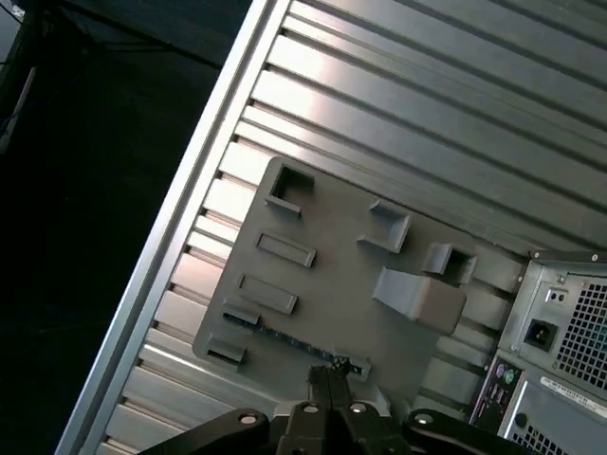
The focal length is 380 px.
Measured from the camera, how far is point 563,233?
1.235ft

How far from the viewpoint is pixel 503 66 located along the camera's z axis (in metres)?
0.381

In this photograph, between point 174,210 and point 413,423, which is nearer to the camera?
point 413,423

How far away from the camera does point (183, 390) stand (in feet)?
1.187

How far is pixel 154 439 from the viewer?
359mm

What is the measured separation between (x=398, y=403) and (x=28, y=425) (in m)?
1.338

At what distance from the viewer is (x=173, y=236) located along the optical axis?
1.225ft

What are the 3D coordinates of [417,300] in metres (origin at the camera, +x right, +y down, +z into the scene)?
(0.070, 0.041, 0.227)

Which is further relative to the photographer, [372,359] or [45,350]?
[45,350]

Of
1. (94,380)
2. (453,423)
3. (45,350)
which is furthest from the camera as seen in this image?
(45,350)

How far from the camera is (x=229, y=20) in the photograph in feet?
4.093

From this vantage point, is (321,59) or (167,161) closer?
(321,59)

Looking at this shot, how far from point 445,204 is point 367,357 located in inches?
6.67

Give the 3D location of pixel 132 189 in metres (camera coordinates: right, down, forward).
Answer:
(-0.545, -0.140, 1.201)

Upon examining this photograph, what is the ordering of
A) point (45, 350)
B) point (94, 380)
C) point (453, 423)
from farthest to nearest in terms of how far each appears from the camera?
point (45, 350) > point (94, 380) > point (453, 423)

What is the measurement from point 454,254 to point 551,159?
154 millimetres

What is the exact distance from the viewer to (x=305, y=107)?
0.376m

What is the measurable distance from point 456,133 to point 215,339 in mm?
311

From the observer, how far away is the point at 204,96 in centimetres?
121.9

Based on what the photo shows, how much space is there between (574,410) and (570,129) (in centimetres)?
27.5

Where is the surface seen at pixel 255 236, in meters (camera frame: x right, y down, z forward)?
(-0.044, 0.004, 0.353)

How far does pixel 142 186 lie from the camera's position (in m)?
1.202

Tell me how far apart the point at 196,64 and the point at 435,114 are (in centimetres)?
106.4
